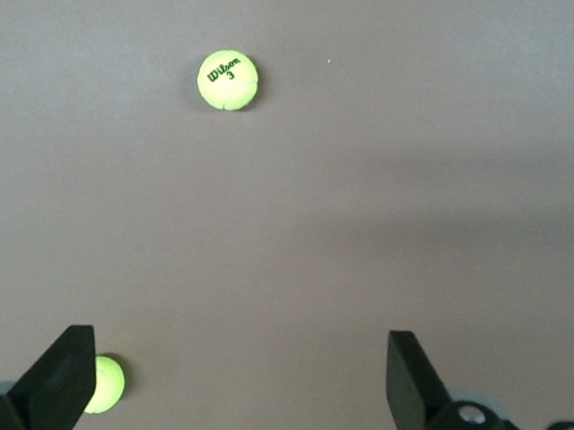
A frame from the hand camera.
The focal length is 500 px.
Relative move from jaws to the yellow-green tennis ball near (227, 76)?
Left 4.1 centimeters, up 13.2 centimeters, forward 39.8 centimeters

